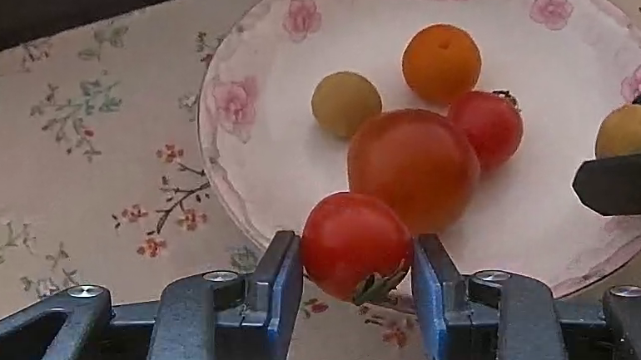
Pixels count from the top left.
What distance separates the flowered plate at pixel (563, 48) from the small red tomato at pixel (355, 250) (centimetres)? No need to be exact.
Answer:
~16 cm
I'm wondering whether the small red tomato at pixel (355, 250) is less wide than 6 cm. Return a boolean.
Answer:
True
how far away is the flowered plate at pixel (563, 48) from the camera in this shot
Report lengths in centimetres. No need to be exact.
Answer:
Estimated at 27 cm.
